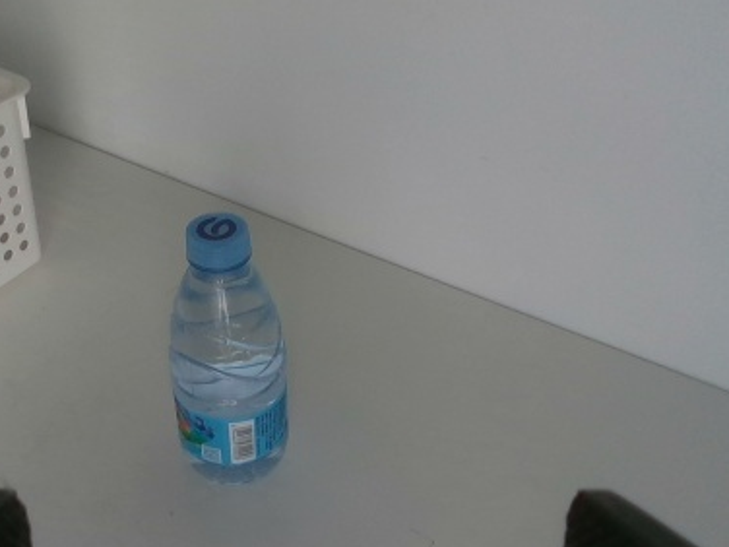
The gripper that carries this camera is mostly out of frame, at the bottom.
Operator: In this image, how far are the gripper's fingertips from the bottle?
(A) 57 cm
(B) 32 cm
Robot: B
